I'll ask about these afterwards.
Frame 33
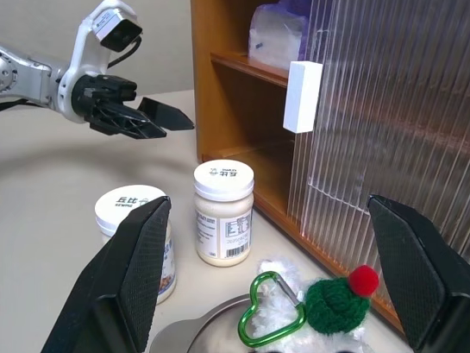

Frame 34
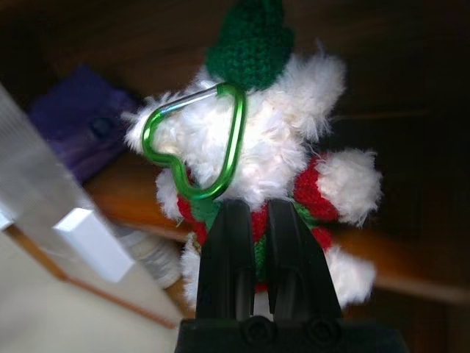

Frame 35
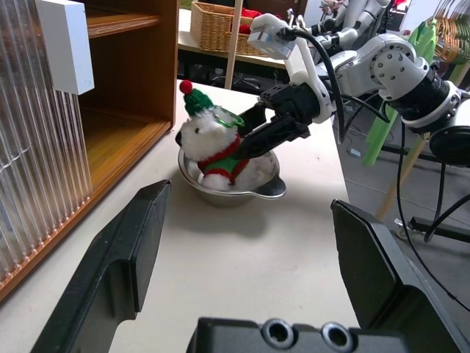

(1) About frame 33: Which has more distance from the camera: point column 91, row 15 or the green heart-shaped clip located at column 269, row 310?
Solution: point column 91, row 15
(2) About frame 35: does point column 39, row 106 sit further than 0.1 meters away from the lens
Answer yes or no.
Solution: yes
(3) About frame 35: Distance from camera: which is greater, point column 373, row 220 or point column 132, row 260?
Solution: point column 373, row 220
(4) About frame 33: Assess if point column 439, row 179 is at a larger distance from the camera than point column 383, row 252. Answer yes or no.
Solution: yes
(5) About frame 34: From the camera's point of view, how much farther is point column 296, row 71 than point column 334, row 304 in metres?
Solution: 0.031 meters
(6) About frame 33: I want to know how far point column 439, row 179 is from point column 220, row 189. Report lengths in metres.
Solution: 0.164 meters
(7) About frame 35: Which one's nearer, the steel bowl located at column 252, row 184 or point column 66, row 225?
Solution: point column 66, row 225
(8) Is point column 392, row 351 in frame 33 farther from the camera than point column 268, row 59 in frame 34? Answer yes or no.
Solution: yes
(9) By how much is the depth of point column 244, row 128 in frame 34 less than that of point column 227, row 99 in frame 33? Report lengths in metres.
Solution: 0.352 meters
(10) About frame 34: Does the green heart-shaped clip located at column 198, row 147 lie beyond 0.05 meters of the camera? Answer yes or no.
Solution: yes
